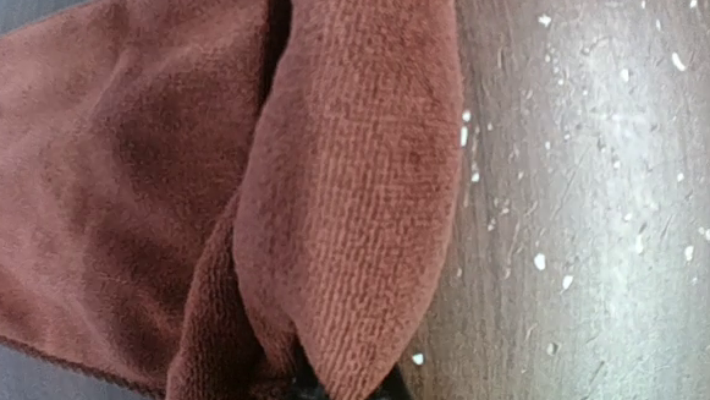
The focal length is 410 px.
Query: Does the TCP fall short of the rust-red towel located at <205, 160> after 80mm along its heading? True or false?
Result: false
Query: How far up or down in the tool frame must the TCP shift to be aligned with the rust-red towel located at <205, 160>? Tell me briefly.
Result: It's 36mm up in the gripper's frame.
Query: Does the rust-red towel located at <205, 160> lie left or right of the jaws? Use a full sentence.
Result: For alignment with the rust-red towel located at <205, 160>, the direction of travel is left.
